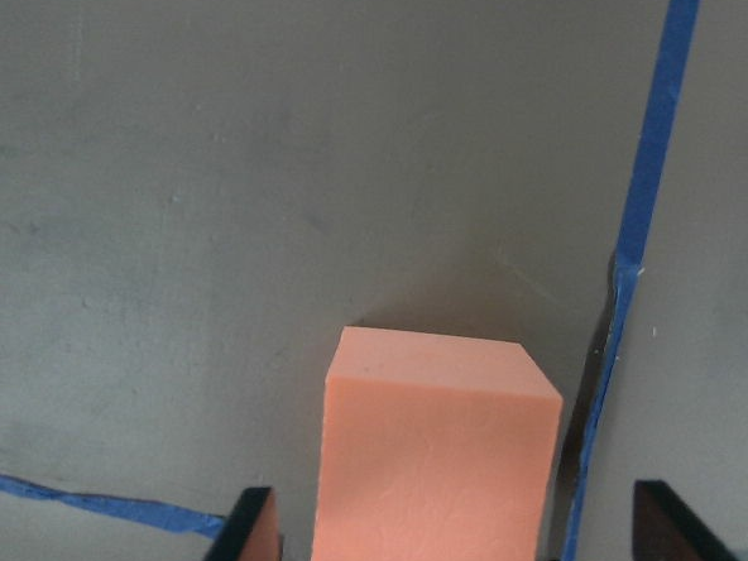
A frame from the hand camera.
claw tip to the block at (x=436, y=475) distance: 1.5 centimetres
